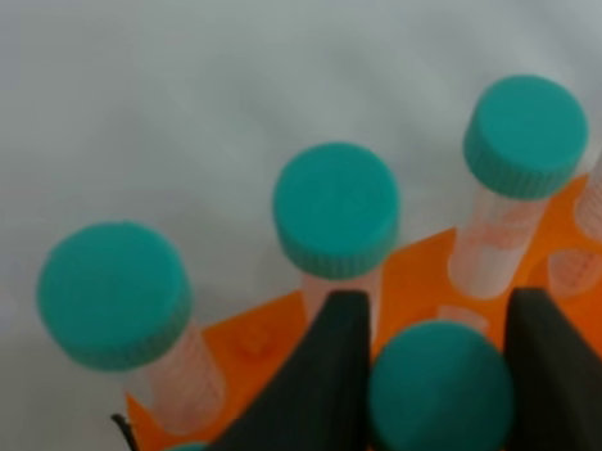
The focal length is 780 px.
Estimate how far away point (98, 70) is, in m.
0.221
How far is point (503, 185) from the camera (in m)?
0.113
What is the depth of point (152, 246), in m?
0.095
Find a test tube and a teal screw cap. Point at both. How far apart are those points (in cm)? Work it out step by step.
Test tube: at (526, 138), depth ≈ 11.0 cm
Teal screw cap: at (112, 287), depth ≈ 9.2 cm
Difference in the image plane ≈ 5.4 cm
Depth difference = 11.0 − 9.2 = 1.8 cm
Distance = √(difference in the image plane² + depth difference²) = √(5.4² + 1.8²) = 5.7 cm
